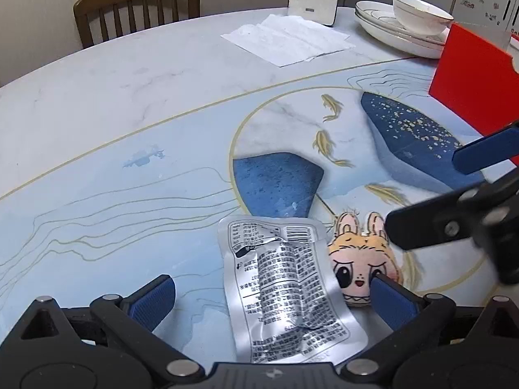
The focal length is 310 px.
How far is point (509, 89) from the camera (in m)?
0.252
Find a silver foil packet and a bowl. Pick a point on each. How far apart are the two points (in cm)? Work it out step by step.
Silver foil packet: pixel (288, 313), depth ≈ 15.3 cm
Bowl: pixel (418, 15), depth ≈ 38.3 cm
Difference in the image plane ≈ 42.3 cm
Depth difference = 38.3 − 15.3 = 23.0 cm
Distance = √(difference in the image plane² + depth difference²) = √(42.3² + 23.0²) = 48.1 cm
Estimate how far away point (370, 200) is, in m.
0.228
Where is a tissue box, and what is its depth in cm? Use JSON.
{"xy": [311, 2], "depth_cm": 45.7}
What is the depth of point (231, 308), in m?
0.159
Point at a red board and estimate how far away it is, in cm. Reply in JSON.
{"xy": [477, 82], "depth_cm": 28.5}
